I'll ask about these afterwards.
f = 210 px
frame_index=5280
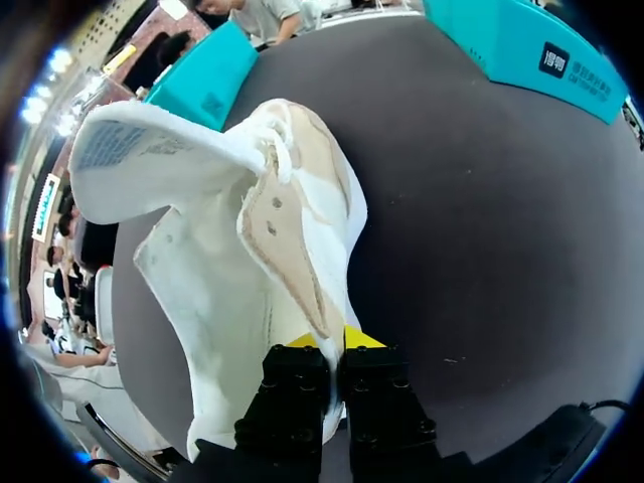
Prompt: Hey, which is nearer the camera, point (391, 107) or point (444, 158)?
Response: point (444, 158)

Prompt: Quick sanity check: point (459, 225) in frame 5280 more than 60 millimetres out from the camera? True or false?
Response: true

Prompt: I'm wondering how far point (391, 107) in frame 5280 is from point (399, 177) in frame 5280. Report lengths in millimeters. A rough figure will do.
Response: 93

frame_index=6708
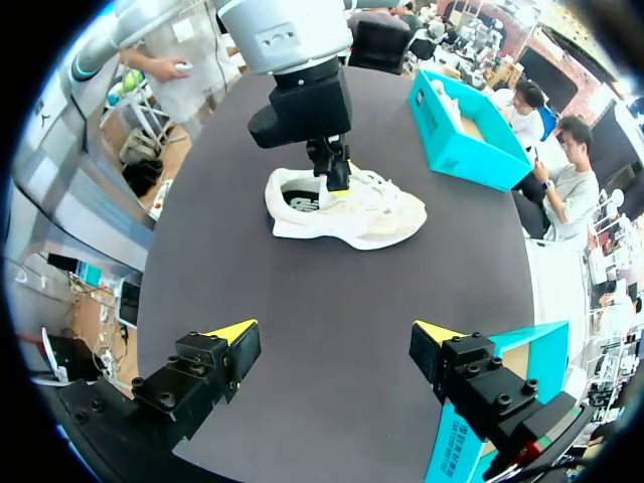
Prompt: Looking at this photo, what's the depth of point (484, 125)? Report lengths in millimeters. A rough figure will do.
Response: 540

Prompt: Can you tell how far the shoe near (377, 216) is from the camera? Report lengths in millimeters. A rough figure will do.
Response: 326

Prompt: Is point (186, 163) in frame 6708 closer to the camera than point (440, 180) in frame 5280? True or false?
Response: false

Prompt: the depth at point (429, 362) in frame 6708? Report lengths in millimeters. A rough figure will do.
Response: 86

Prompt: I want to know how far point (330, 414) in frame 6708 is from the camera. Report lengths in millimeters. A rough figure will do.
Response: 281

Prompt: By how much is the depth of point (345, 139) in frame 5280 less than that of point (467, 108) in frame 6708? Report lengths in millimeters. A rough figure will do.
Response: 368

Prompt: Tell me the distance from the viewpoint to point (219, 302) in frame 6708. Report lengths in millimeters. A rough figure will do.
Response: 327

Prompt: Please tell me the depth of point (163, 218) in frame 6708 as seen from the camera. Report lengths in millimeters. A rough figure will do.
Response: 364

